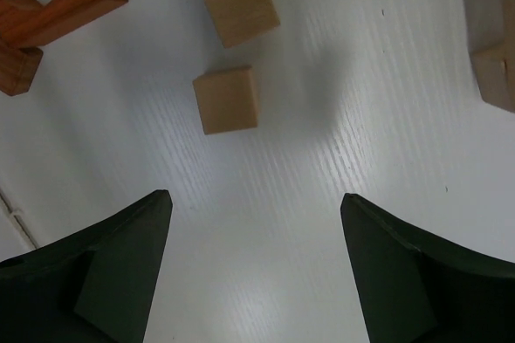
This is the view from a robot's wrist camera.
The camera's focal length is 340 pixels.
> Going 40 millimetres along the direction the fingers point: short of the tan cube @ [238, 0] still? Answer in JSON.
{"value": true}
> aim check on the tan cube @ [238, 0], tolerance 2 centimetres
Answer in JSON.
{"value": false}
